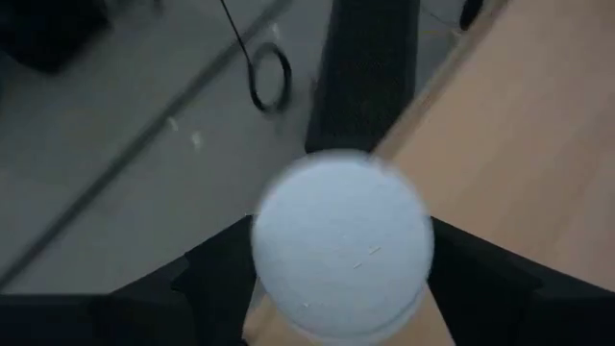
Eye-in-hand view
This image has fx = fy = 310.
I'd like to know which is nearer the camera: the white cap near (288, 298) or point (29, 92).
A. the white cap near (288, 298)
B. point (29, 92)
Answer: A.
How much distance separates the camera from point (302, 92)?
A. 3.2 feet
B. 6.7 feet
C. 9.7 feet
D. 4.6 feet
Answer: D.
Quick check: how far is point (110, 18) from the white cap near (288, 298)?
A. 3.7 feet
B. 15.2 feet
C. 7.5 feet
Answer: C.
